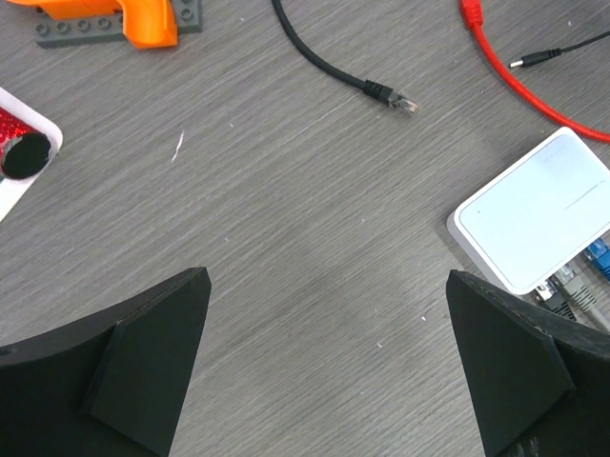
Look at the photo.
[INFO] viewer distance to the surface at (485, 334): 4.3 in
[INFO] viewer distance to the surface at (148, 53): 12.9 in
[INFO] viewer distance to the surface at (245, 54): 12.6 in
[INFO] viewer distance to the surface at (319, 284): 11.1 in
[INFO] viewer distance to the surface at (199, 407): 10.9 in
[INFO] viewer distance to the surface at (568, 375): 2.8 in
